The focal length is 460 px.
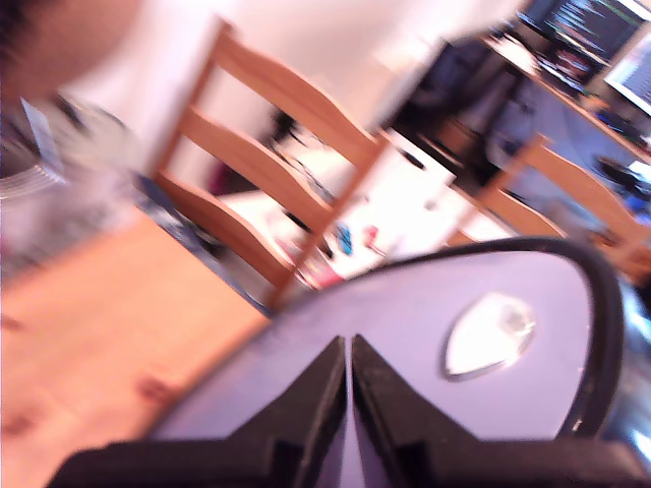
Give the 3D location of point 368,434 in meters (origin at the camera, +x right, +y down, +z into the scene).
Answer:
(0.008, 0.041, 0.099)

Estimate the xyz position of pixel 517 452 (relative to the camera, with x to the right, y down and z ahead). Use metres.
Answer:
(0.022, 0.025, 0.055)

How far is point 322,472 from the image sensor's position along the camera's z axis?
0.291ft

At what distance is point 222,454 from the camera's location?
0.06 meters

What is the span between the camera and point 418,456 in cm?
6.1

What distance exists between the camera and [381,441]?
0.08m

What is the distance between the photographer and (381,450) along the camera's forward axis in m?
0.09

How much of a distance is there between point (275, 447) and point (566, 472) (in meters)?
0.03

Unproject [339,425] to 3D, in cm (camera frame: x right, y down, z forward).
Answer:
(0.2, 4.3, 10.7)

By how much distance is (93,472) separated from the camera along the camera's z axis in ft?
0.18

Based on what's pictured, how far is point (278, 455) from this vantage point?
0.196 feet

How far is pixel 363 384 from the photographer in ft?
0.33

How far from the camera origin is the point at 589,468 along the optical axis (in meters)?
0.05
